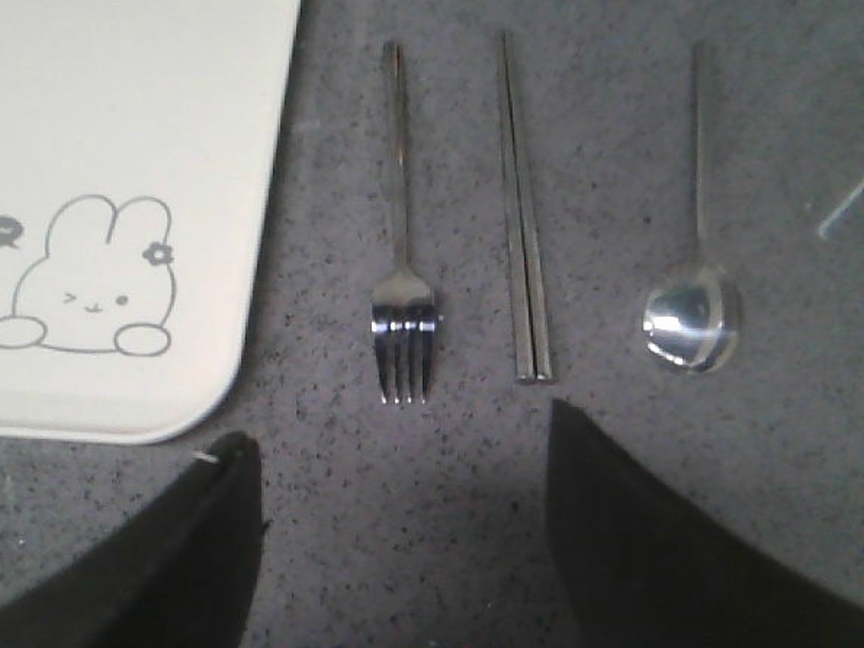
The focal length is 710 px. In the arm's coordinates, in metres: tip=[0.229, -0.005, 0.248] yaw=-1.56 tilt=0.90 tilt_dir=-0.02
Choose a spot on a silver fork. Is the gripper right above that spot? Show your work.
Silver fork: pixel (404, 324)
Where the gripper would land: (395, 599)
Offset right in the image ~ 0.004 m
Offset up in the image ~ 0.096 m
Image right, in the arm's axes = (cos(yaw), sin(yaw)) = (cos(-1.56), sin(-1.56)) = (0.011, -1.000)
Image up, in the arm's axes = (-sin(yaw), cos(yaw)) = (1.000, 0.011)
Move = offset right * image right + offset up * image up = 0.004 * (0.011, -1.000) + 0.096 * (1.000, 0.011) = (0.096, -0.003) m
New position = tip + move = (0.229, -0.005) + (0.096, -0.003) = (0.325, -0.008) m
Distance to move = sqrt(0.096**2 + (-0.003)**2) = 0.096 m
Lined up (within 0.02 m)? 0.096 >= 0.02, so no
